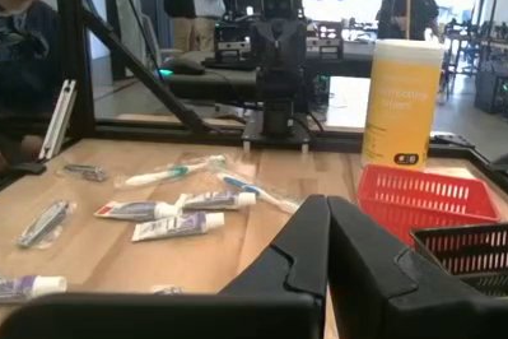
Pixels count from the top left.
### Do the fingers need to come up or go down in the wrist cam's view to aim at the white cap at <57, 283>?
down

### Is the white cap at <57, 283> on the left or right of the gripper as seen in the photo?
left

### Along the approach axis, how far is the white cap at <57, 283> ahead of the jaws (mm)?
189

